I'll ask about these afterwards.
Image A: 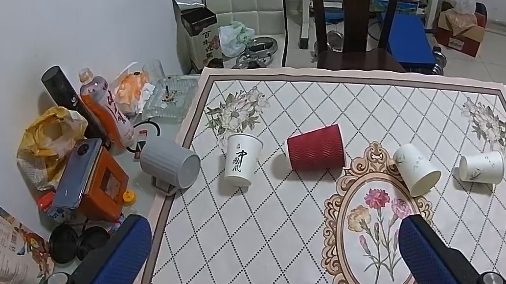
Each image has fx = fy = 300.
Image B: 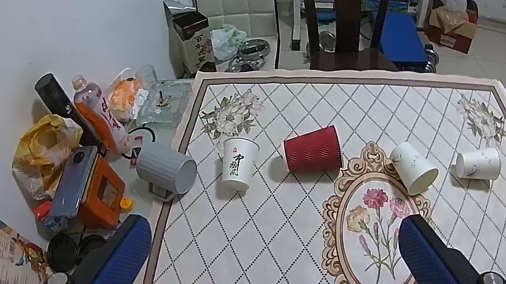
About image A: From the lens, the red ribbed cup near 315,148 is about 552 mm away.
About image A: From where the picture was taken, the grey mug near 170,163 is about 548 mm away.
